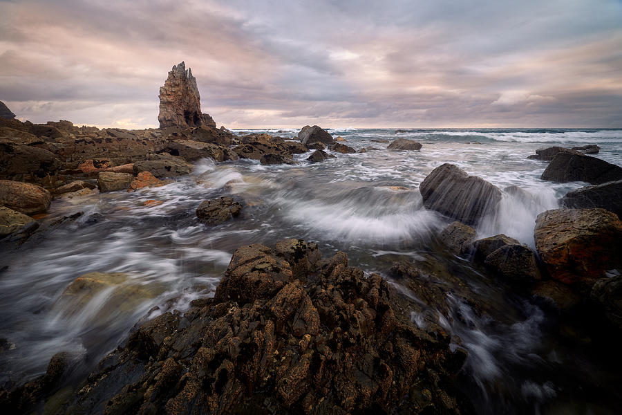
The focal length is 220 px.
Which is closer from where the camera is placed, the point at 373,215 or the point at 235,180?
the point at 373,215

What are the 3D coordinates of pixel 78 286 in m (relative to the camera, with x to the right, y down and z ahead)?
(-3.43, 1.16, 3.28)

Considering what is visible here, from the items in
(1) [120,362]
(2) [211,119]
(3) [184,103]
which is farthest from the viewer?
(2) [211,119]

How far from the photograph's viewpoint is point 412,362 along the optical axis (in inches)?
85.0

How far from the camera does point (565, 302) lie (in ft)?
11.1

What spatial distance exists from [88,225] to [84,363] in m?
5.51

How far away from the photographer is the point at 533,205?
6699 millimetres

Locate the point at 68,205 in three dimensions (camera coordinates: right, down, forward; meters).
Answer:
(-7.98, -0.08, 7.31)

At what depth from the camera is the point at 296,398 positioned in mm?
1823

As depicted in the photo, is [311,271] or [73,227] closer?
[311,271]

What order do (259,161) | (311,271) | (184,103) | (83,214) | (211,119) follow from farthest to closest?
(211,119)
(184,103)
(259,161)
(83,214)
(311,271)

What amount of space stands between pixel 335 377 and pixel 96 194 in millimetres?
11112

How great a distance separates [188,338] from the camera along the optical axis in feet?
7.19

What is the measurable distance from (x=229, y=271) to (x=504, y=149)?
3423 centimetres

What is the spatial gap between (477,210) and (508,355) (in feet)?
14.2

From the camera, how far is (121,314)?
3039 mm

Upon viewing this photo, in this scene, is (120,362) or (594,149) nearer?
(120,362)

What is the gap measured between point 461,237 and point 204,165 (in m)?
14.3

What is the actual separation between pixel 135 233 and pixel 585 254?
9.49m

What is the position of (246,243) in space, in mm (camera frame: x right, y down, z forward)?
(-1588, 892, 5453)

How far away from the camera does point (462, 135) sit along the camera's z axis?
52.1m

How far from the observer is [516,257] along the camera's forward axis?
3.95 m

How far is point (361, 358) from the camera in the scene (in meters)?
2.13
